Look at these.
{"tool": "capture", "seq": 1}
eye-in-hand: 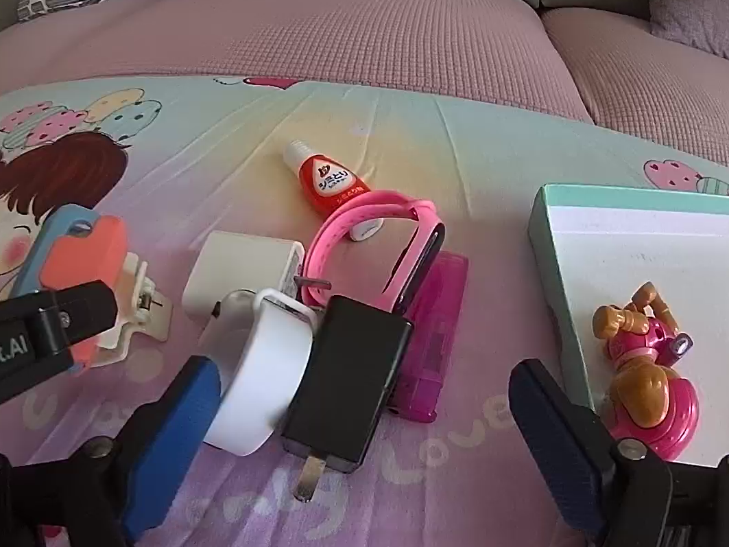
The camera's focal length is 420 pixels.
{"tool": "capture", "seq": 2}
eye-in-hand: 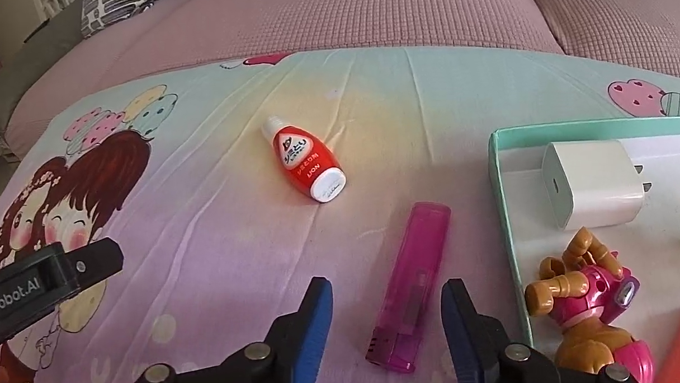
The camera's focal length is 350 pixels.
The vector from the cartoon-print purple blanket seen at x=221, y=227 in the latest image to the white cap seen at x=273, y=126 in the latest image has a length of 72 millimetres.
